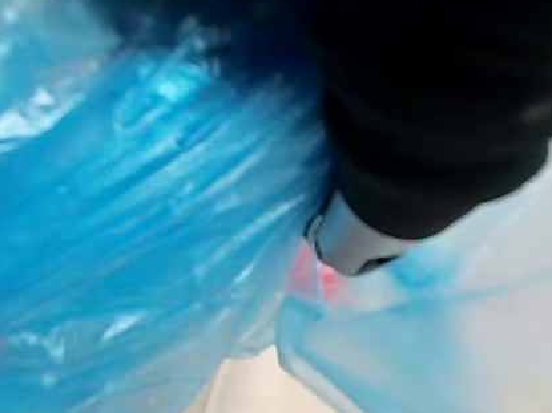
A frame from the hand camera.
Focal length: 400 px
Can you tell how far the surface at (274, 60) is from the camera? Tell me briefly.
The camera sees the surface at (274, 60) at a depth of 3.1in.
depth from camera for the surface at (428, 132)
Tell me briefly.
From the lens, the surface at (428, 132) is about 2.5in away.
Camera distance of the surface at (27, 106)? Tell me briefly.
The z-distance from the camera to the surface at (27, 106) is 3.3in.
Compute the depth of the surface at (427, 203) in camera coordinates. Tell me briefly.
The surface at (427, 203) appears at a camera distance of 2.9in.
Find the depth of the surface at (52, 116). Tell me briefly.
Looking through the camera, the surface at (52, 116) is about 3.3in away.
Could you estimate how far the surface at (173, 49) is from the camera? Tell me briefly.
The surface at (173, 49) sits 3.3in from the camera.
Taking depth into account, what's the distance between the surface at (439, 175) and the surface at (428, 132)? Tell me briefly.
The distance of the surface at (439, 175) from the surface at (428, 132) is about 0.4in.
Along the viewing direction, how far away is the surface at (439, 175)? Tell me briefly.
Measured from the camera, the surface at (439, 175) is 2.8in away.
